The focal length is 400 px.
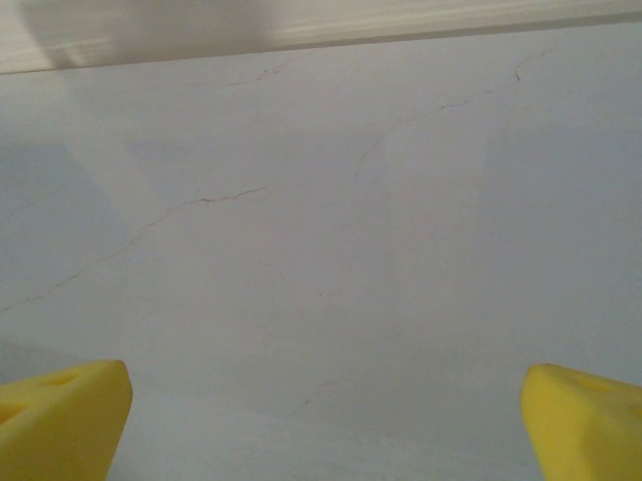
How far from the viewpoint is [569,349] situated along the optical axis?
0.17 meters

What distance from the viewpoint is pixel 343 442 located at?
16.0 cm

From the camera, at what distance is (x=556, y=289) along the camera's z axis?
0.606 feet

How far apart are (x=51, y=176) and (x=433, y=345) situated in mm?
350

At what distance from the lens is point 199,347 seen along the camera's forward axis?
20.2cm

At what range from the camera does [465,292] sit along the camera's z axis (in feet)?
0.63

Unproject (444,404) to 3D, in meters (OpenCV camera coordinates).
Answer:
(0.052, 0.068, 0.162)

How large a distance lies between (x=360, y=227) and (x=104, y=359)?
0.520ft

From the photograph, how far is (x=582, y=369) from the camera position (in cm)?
16.0

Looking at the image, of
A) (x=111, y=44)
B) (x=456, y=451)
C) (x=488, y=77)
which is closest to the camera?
(x=456, y=451)

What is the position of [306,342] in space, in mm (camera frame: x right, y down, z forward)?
(-6, 50, 192)

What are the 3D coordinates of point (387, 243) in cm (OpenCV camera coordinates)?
(3.9, 0.1, 22.3)

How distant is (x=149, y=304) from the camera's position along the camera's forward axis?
228 millimetres

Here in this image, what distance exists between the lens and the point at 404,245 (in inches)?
8.65

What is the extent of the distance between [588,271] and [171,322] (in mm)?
215

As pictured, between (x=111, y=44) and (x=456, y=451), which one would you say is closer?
(x=456, y=451)

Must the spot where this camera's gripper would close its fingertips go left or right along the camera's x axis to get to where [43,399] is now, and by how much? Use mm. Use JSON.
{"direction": "left", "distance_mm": 51}

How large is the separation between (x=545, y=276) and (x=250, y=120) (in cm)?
25.7

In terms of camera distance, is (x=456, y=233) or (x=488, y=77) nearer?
(x=456, y=233)

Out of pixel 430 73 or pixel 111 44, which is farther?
pixel 111 44

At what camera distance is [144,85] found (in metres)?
0.43

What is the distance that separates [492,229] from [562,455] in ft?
0.50

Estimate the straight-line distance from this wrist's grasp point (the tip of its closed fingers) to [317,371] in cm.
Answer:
9.2

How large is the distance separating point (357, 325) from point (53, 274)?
0.21 m

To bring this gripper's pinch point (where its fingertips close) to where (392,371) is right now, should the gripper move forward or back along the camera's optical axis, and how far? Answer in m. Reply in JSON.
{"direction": "forward", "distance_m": 0.081}

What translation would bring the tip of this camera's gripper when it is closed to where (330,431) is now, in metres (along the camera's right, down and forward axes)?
(0.003, 0.046, 0.070)

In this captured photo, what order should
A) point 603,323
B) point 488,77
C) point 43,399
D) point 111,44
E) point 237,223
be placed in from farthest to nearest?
point 111,44, point 488,77, point 237,223, point 603,323, point 43,399
